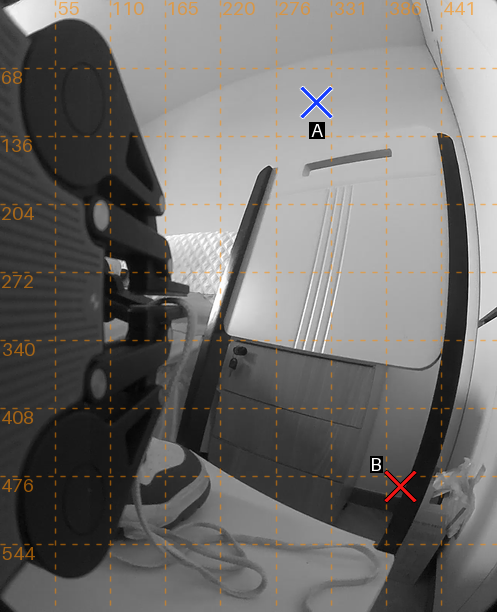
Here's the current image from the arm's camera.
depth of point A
1.38 meters
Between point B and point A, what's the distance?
1.97 meters
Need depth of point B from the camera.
0.79 meters
